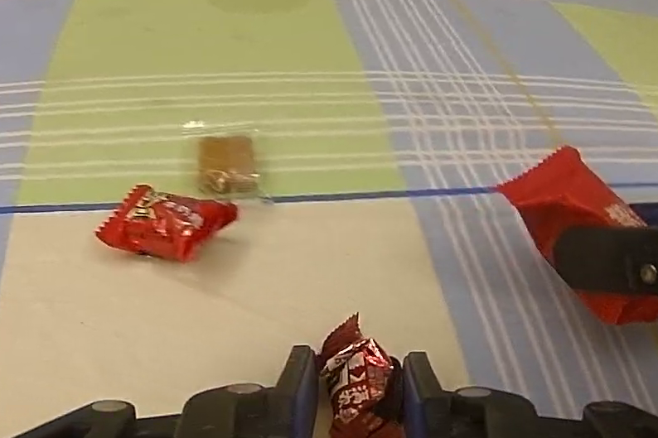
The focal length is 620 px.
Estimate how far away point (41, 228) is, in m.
0.20
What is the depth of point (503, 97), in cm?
28.9
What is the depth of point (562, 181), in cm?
18.4
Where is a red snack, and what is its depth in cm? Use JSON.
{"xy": [160, 225], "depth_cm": 18.9}
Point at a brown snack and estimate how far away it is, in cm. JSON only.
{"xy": [229, 170], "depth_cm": 21.7}
